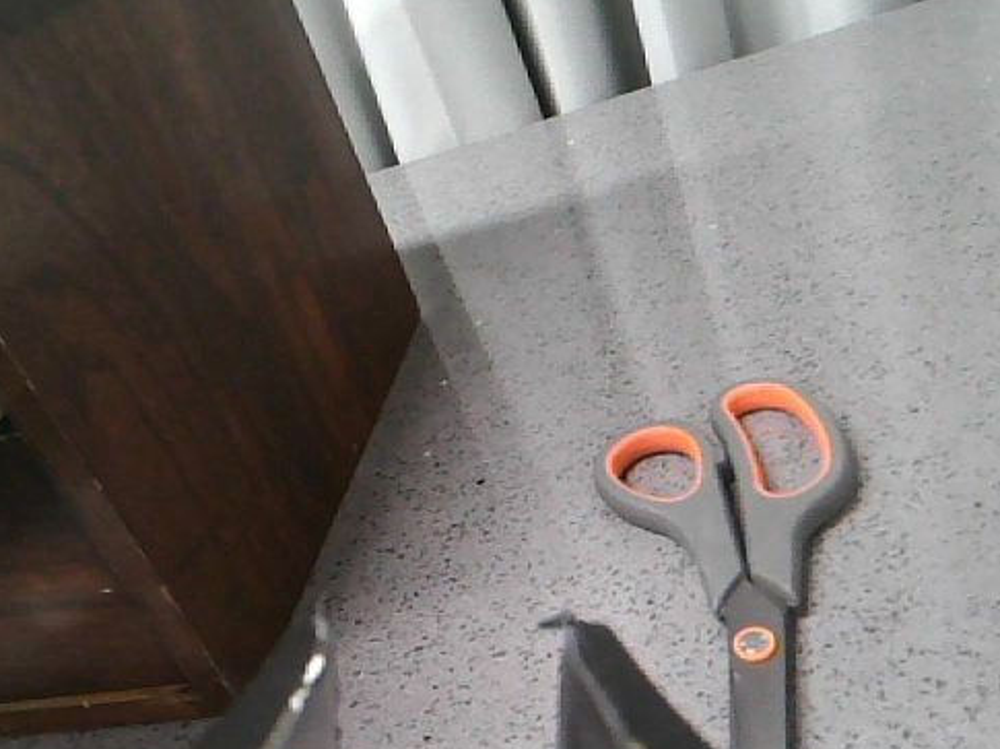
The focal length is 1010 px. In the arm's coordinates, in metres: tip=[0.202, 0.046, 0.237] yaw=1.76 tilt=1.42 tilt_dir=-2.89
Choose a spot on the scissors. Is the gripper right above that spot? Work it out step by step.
Scissors: at (743, 527)
Spot straight below the gripper: below the picture
Error right in the picture ≈ 0.045 m
Error up in the picture ≈ 0.154 m
Picture right, in the arm's axes = (cos(yaw), sin(yaw)) = (cos(1.76), sin(1.76)) = (-0.188, 0.982)
Picture up, in the arm's axes = (-sin(yaw), cos(yaw)) = (-0.982, -0.188)
Move = error right * picture right + error up * picture up = 0.045 * (-0.188, 0.982) + 0.154 * (-0.982, -0.188) = (-0.160, 0.015) m
Target = tip + move = (0.202, 0.046) + (-0.160, 0.015) = (0.042, 0.061) m
Length of the move = sqrt((-0.160)^2 + 0.015^2) = 0.161 m
Lined up (within 0.02 m)? 0.161 >= 0.02, so no
